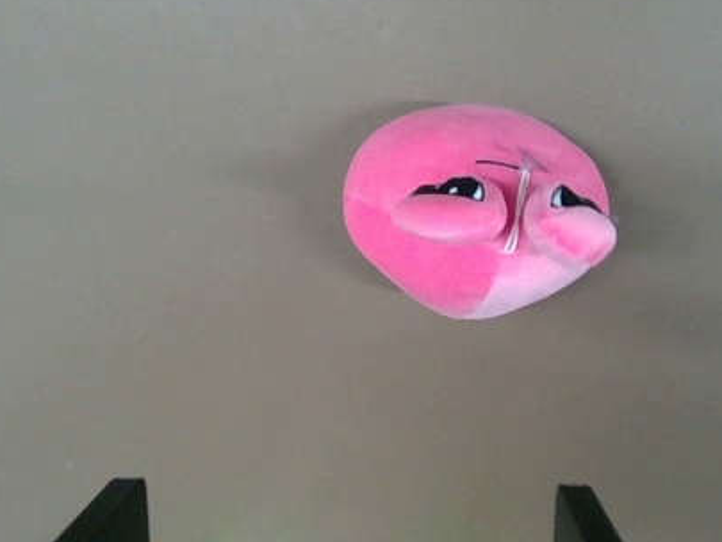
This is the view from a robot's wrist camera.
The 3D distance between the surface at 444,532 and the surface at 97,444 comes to 33.4 centimetres.
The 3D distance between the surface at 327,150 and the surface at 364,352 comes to 17.3 centimetres.
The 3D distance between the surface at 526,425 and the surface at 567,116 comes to 26.2 centimetres.
